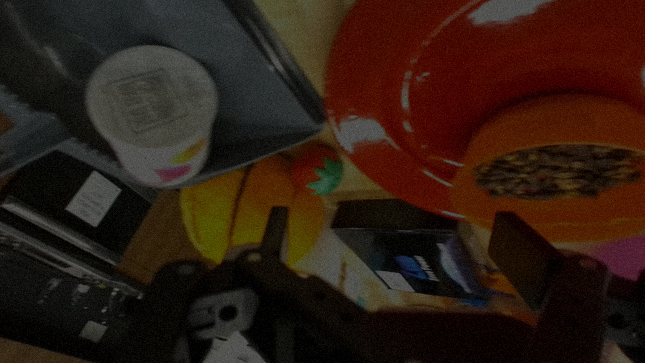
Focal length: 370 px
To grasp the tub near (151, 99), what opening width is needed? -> 3.3 inches
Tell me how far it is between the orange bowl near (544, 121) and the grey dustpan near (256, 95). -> 7.7 inches
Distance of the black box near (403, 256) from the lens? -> 15.8 inches
